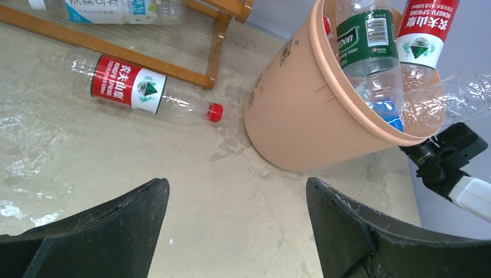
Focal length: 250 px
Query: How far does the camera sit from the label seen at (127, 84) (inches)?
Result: Roughly 13.5 inches.
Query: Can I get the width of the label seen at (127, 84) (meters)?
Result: Something like 0.059 meters.
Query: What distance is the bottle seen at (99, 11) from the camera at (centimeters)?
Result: Around 35.6 centimeters.
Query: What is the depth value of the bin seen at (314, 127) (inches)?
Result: Somewhere near 13.0 inches.
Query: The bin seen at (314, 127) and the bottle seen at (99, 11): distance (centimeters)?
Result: Around 34.7 centimeters, point to point.
